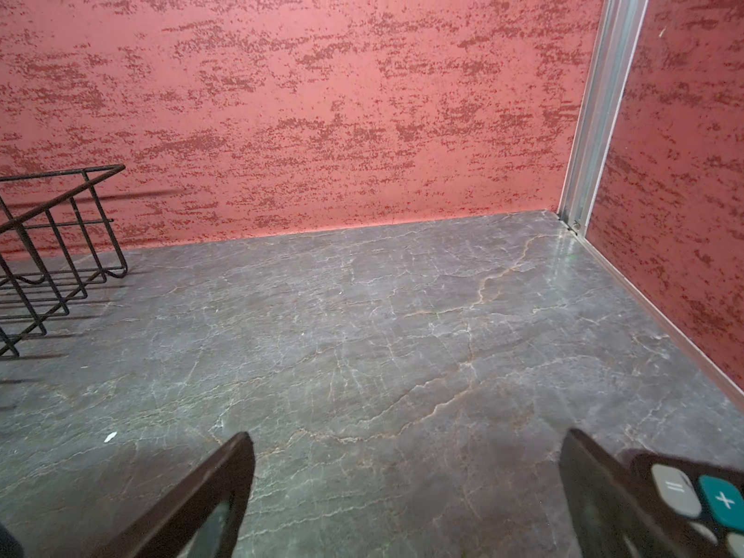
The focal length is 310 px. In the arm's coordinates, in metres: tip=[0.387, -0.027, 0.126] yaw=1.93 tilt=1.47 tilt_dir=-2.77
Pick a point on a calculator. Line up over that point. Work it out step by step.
Calculator: at (733, 506)
Where the gripper would land: below the picture
Offset right in the picture ~ 0.158 m
Offset up in the picture ~ 0.023 m
Picture right, in the arm's axes = (cos(yaw), sin(yaw)) = (cos(1.93), sin(1.93)) = (-0.352, 0.936)
Picture up, in the arm's axes = (-sin(yaw), cos(yaw)) = (-0.936, -0.352)
Move = offset right * picture right + offset up * picture up = 0.158 * (-0.352, 0.936) + 0.023 * (-0.936, -0.352) = (-0.077, 0.140) m
Target = tip + move = (0.387, -0.027) + (-0.077, 0.140) = (0.310, 0.113) m
Length of the move = sqrt((-0.077)**2 + 0.140**2) = 0.160 m
Lined up before the move (within 0.02 m)? 0.160 >= 0.02, so no
